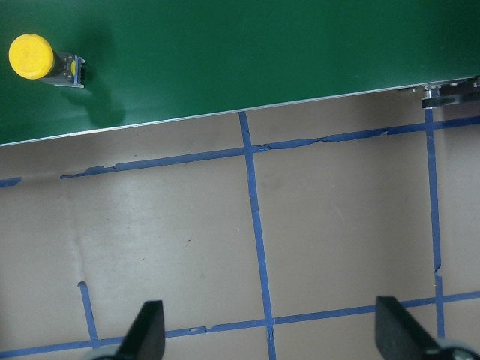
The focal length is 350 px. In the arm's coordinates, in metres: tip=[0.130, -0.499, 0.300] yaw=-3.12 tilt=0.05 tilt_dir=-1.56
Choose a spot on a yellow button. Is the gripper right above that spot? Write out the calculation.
Yellow button: at (31, 52)
Where the gripper would land: (251, 210)
Gap right in the image ≈ -0.193 m
Gap up in the image ≈ 0.164 m
Image right, in the arm's axes = (cos(yaw), sin(yaw)) = (cos(-3.12), sin(-3.12)) = (-1.000, -0.022)
Image up, in the arm's axes = (-sin(yaw), cos(yaw)) = (0.022, -1.000)
Move = gap right · image right + gap up · image up = -0.193 · (-1.000, -0.022) + 0.164 · (0.022, -1.000) = (0.197, -0.160) m
Goal = tip + move = (0.130, -0.499) + (0.197, -0.160) = (0.327, -0.659) m
Distance to move = √(0.197² + (-0.160)²) = 0.254 m
Lined up (within 0.02 m)? 0.254 ≥ 0.02, so no
